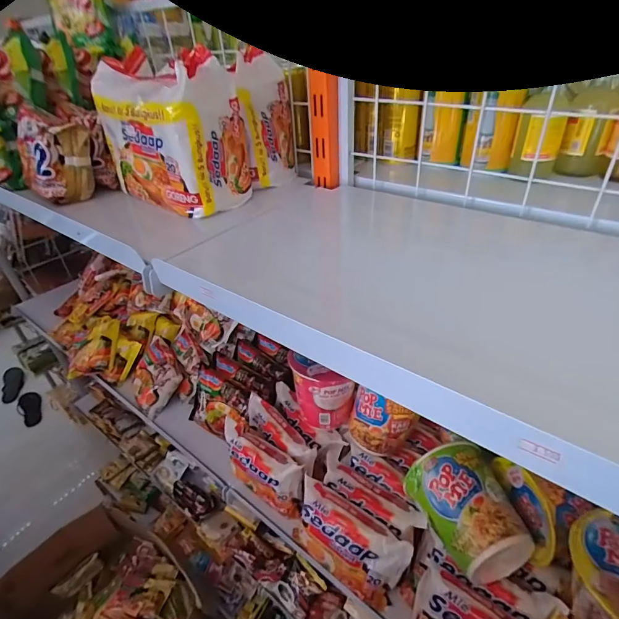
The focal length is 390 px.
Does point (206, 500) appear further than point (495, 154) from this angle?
Yes

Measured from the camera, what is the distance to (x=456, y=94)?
506 millimetres

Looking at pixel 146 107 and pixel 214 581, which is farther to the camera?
pixel 214 581

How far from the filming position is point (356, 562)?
452mm

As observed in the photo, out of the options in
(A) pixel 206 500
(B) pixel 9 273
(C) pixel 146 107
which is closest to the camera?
(C) pixel 146 107

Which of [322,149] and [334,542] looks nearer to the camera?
[334,542]

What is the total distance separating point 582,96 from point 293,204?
0.384m

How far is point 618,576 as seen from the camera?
311 millimetres

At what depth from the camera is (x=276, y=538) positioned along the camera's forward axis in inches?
33.45

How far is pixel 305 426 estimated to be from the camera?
0.585 metres

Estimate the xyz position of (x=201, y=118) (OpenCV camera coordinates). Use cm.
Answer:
(-11.4, -20.0, 40.5)

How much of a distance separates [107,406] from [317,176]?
1097mm

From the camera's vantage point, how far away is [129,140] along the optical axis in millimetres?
469

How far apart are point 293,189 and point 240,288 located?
6.36 inches

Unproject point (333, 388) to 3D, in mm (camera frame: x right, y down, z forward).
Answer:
(32, 106, 521)

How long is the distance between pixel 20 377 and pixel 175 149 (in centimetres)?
223.5

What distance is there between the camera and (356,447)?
1.781 ft

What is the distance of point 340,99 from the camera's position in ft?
1.587

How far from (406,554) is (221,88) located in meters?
0.555

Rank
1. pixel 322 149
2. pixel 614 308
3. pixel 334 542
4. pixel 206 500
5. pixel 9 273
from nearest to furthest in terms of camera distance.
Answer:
pixel 334 542
pixel 322 149
pixel 614 308
pixel 206 500
pixel 9 273

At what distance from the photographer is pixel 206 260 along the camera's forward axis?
51.0 cm

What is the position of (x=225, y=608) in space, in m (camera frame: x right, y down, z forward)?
(-0.242, 0.866, 1.118)

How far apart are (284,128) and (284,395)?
402 millimetres
